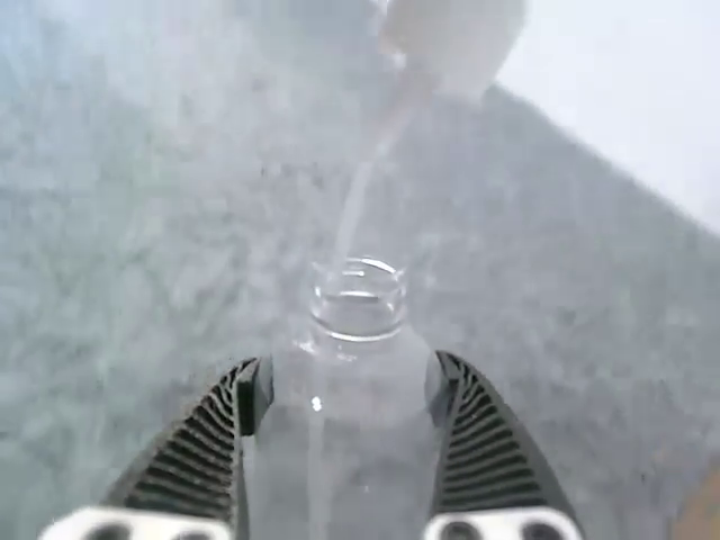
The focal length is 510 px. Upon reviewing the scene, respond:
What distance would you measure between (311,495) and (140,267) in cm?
14.1

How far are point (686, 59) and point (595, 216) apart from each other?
0.428 ft

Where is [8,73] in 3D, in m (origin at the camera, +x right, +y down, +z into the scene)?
(-0.241, -0.132, 0.336)

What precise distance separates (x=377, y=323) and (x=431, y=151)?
0.180 m

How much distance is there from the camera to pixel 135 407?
21.0 cm

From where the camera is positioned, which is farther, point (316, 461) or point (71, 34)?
point (71, 34)

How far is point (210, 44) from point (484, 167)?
0.797ft

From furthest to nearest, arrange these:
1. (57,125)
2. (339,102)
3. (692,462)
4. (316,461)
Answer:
1. (339,102)
2. (57,125)
3. (692,462)
4. (316,461)

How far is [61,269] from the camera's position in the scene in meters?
0.246

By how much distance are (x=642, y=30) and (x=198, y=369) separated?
0.390m

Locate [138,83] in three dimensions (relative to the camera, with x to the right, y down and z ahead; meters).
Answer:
(-0.163, -0.132, 0.359)

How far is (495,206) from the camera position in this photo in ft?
1.153

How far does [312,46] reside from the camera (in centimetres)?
44.7

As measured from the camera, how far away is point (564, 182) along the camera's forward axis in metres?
0.390

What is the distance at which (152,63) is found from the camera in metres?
0.379

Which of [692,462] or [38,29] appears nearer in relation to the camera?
[692,462]

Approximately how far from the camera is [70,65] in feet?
1.169

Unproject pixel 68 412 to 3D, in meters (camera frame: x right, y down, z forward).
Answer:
(-0.121, 0.056, 0.203)

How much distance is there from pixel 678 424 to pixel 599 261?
113 millimetres

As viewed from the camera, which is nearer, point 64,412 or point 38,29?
point 64,412

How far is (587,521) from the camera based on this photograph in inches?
8.58

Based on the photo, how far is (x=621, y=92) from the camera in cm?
40.7

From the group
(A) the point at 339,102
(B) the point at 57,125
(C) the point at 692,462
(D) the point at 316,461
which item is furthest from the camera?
(A) the point at 339,102
